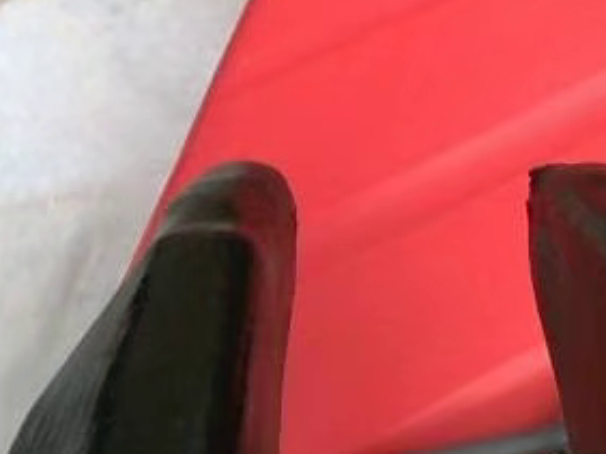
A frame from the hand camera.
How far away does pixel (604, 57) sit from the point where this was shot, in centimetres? approx. 20.0 cm
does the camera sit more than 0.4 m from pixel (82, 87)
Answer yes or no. yes
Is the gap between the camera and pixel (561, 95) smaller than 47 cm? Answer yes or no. yes
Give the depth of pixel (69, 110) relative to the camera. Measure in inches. approx. 29.5 in
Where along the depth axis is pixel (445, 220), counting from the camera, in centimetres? approx. 19.6 cm
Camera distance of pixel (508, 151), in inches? approx. 7.8 in
